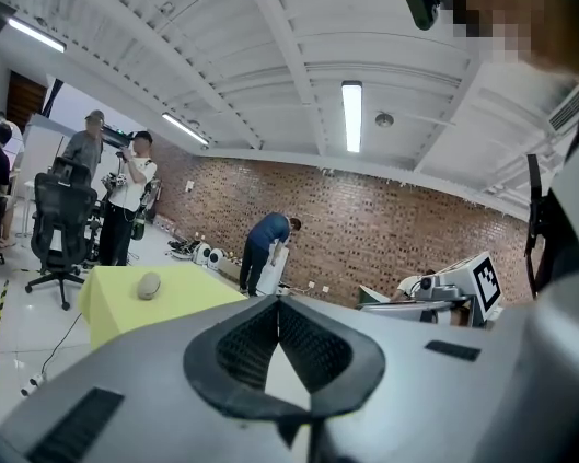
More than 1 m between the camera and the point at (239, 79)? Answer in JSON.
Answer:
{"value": true}
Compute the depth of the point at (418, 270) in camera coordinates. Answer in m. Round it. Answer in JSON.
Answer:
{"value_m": 2.3}
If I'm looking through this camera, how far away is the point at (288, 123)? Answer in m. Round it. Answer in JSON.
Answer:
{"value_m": 2.6}
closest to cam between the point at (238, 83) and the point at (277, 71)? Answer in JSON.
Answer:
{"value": "point at (277, 71)"}
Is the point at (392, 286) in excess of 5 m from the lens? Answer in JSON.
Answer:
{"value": false}
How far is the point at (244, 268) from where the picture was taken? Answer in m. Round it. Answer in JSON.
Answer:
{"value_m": 2.4}
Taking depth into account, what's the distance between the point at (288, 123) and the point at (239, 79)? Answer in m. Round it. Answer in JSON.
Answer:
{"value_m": 1.1}
